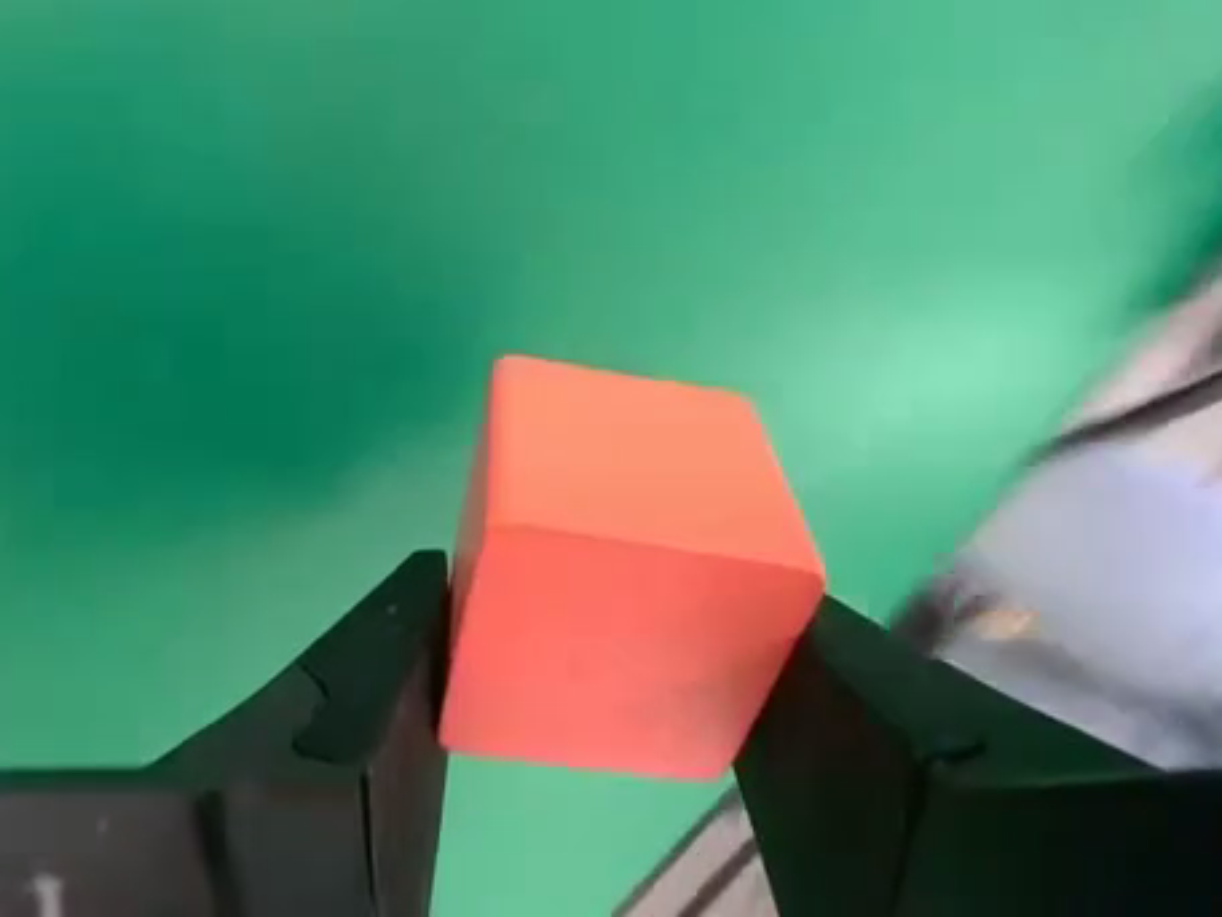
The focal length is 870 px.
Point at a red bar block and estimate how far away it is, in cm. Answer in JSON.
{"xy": [639, 564], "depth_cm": 6.9}
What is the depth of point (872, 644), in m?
0.07
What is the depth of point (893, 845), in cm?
6.1
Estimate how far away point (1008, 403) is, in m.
0.17
